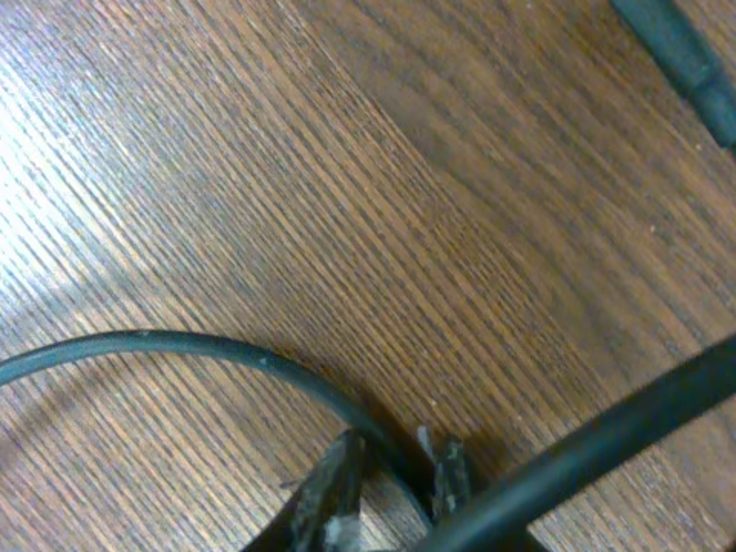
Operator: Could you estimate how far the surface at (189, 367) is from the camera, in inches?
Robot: 4.0
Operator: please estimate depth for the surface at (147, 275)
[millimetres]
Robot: 103
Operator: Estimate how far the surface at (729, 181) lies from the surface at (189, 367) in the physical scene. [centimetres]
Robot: 11.5
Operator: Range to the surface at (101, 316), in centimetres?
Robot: 10.3
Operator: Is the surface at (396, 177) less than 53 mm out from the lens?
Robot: No.
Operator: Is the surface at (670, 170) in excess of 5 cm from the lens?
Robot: Yes.
